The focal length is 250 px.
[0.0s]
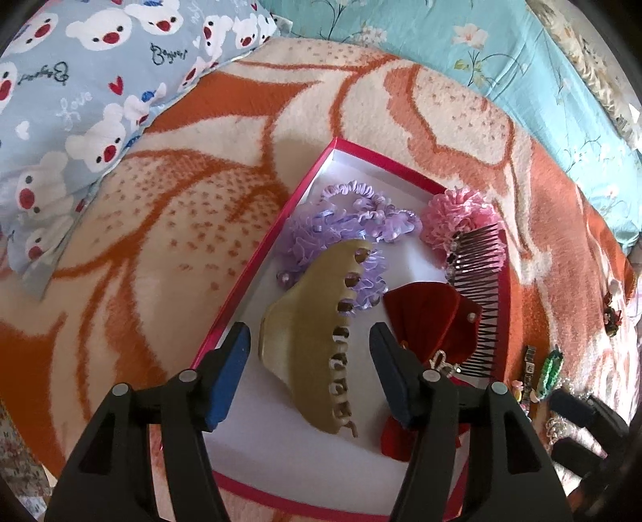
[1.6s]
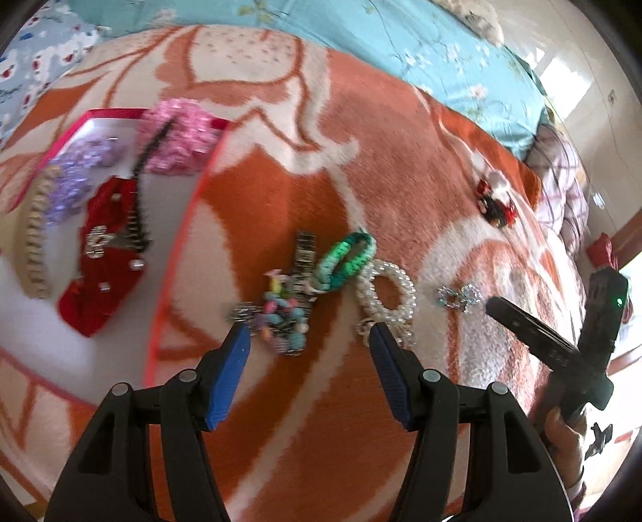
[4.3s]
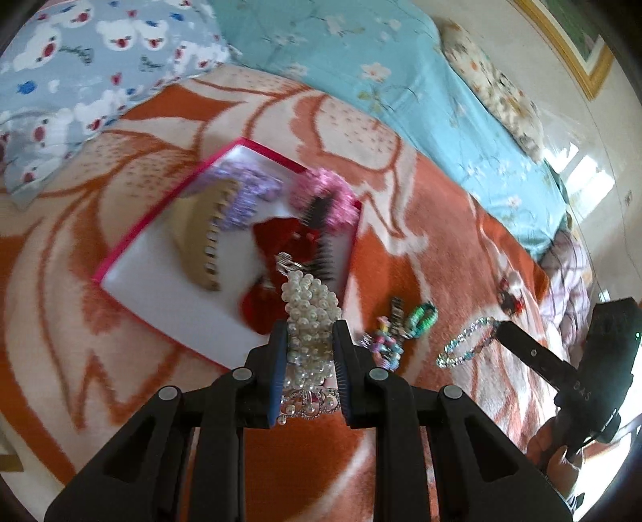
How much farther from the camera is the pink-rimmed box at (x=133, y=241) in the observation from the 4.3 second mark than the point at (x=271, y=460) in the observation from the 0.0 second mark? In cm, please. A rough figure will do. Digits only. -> 7
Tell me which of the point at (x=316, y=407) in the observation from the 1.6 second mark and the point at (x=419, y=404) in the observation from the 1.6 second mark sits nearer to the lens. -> point at (x=419, y=404) in the observation from the 1.6 second mark
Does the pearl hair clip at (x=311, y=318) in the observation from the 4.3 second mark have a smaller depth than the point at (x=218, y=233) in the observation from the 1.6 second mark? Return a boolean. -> True
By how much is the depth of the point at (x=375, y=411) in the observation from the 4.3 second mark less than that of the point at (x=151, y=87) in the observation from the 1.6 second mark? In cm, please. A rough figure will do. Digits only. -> 17
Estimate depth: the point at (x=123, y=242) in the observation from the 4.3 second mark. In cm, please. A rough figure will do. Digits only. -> 17
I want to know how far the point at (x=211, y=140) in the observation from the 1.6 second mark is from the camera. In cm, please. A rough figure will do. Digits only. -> 21
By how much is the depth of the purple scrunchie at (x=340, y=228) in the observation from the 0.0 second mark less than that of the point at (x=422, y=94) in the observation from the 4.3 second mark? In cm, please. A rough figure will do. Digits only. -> 26
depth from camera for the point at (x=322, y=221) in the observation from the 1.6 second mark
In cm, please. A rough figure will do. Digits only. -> 26
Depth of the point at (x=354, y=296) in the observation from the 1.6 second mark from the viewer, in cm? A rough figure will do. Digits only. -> 21
